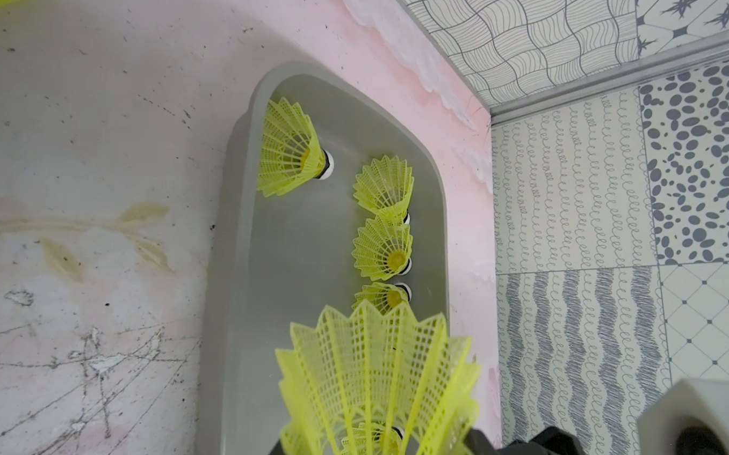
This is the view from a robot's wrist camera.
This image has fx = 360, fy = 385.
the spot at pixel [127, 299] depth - 8.5 inches.
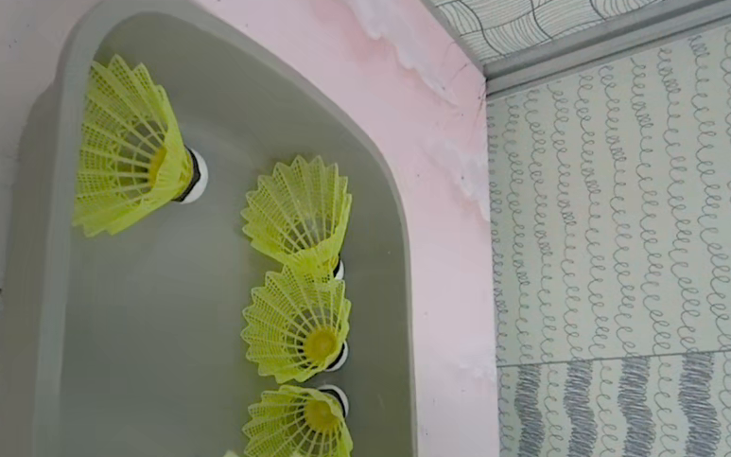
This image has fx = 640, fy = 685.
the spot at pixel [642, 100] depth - 31.5 inches.
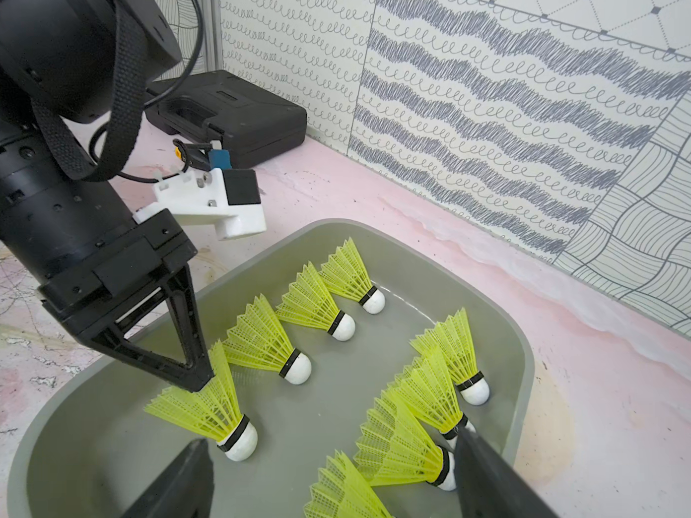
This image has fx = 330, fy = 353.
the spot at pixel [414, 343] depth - 13.6 inches.
